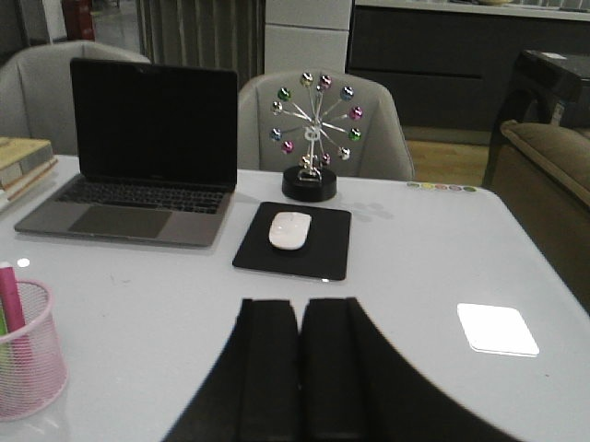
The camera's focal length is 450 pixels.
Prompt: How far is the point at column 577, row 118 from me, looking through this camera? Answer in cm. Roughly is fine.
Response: Depth: 167cm.

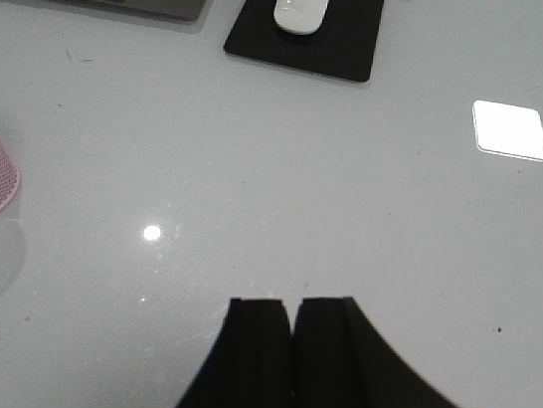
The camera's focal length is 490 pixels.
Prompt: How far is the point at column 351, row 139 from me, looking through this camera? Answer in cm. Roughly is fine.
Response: Depth: 48cm.

